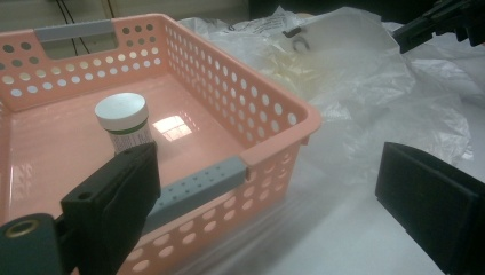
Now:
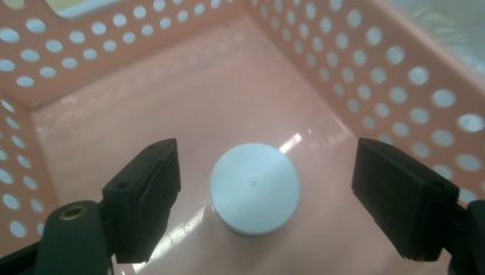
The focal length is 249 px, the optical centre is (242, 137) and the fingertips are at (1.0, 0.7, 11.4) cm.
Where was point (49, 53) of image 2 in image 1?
[37, 77]
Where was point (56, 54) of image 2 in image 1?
[40, 79]
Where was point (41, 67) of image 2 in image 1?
[29, 85]
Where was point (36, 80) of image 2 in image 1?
[23, 93]
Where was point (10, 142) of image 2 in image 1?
out of view
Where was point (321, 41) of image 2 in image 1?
[205, 80]
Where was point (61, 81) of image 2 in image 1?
[38, 97]
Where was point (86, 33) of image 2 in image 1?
[62, 69]
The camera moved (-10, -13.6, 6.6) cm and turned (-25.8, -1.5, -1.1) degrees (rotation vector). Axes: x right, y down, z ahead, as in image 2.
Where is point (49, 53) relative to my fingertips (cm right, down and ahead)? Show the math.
In image 1: (37, 77)
Lens distortion: small
Corrected for the turn = (37, 77) rotated by (25.8, 1.5, 1.1) degrees = (0, -69)
Shift in y = -69 - 53 = -122 px
Pixels from centre = -69 - 137 = -206 px
Depth = (focal length * move down - pixels from centre * move ahead) / shift = (249 * (-13.6) - (-206) * 6.6) / (-122) = (-3386.4 - (-1359.6)) / (-122) = -2026.8 / (-122) = 16.6 cm
Right of the camera ≈ -13.0 cm
Down from the camera ≈ -5.7 cm
Offset = (right, down, depth) - fingertips = (-13.0, -5.7, 16.6) - (1.0, 0.7, 11.4) = (-14.0, -6.4, 5.2) cm
Would closing now pinch that exact spot? no
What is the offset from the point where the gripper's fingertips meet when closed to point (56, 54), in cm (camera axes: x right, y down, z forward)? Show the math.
In image 1: (40, 79)
Lens distortion: small
Corrected for the turn = (40, 79) rotated by (25.8, 1.5, 1.1) degrees = (4, -66)
Shift in y = -66 - 54 = -120 px
Pixels from centre = -66 - 137 = -203 px
Depth = (focal length * move down - pixels from centre * move ahead) / shift = (249 * (-13.6) - (-203) * 6.6) / (-120) = (-3386.4 - (-1339.8)) / (-120) = -2046.6 / (-120) = 17.1 cm
Right of the camera ≈ -12.9 cm
Down from the camera ≈ -5.8 cm
Offset = (right, down, depth) - fingertips = (-12.9, -5.8, 17.1) - (1.0, 0.7, 11.4) = (-13.9, -6.5, 5.7) cm
Would closing now pinch that exact spot? no
